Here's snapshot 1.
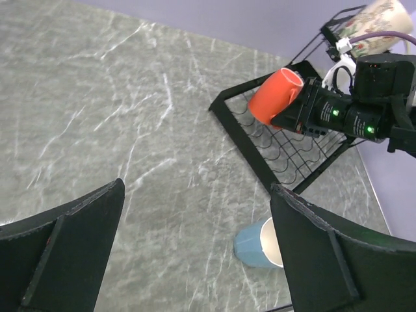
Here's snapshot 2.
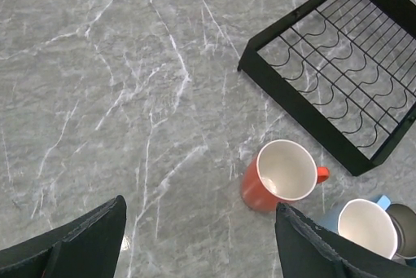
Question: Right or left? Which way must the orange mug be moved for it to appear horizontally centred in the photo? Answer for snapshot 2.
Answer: left

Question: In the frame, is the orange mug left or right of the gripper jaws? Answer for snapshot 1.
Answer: right

